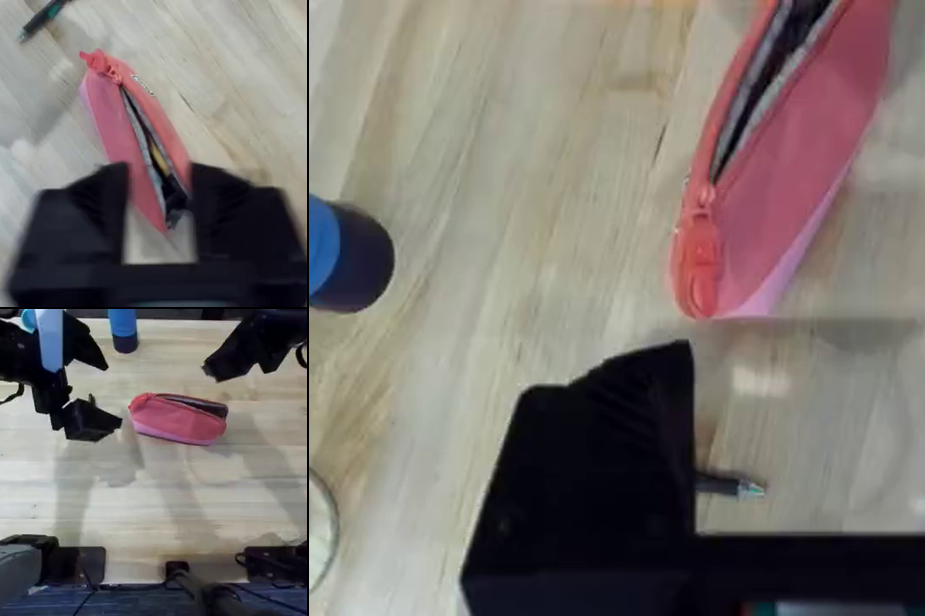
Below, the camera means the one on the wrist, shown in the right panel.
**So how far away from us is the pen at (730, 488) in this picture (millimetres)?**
about 387mm

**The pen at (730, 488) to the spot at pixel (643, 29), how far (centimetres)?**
about 32.5cm

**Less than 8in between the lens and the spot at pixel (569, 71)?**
no

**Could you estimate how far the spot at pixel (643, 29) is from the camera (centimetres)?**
about 45.1cm

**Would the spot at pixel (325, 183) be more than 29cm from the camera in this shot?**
yes

